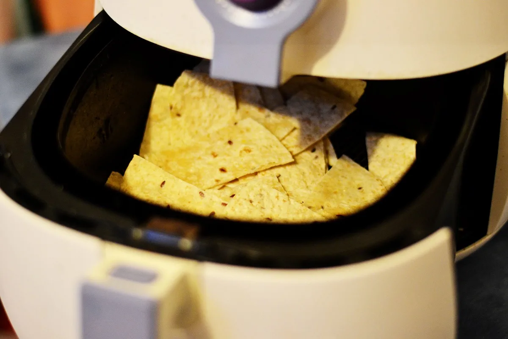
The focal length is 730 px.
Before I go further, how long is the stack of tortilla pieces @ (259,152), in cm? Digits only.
17
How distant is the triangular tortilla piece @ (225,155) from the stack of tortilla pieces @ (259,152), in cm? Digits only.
2
